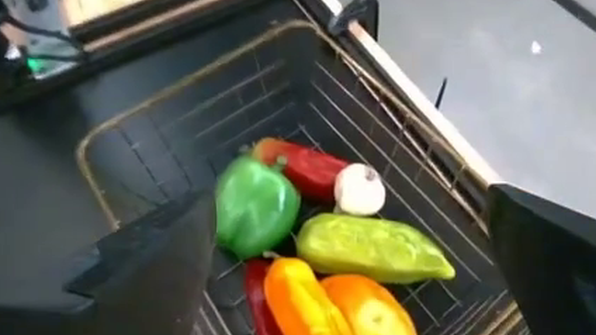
Taking the top-left corner as the origin, which would have the minimum y pixel coordinate, the cucumber at pixel (377, 248) or the garlic at pixel (359, 189)?
the garlic
If a loop walks image rows from top to bottom, which of the cucumber at pixel (377, 248) or the garlic at pixel (359, 189) does it hit first?
the garlic
Putting the garlic at pixel (359, 189) and the green pepper at pixel (256, 207) in a lunchbox without changing their sideways order in the image, on which side does the green pepper at pixel (256, 207) end up: left or right?
left
Horizontally in the camera view, the space between the green pepper at pixel (256, 207) and the cucumber at pixel (377, 248) lies on which side of the green pepper at pixel (256, 207), right or left?
right
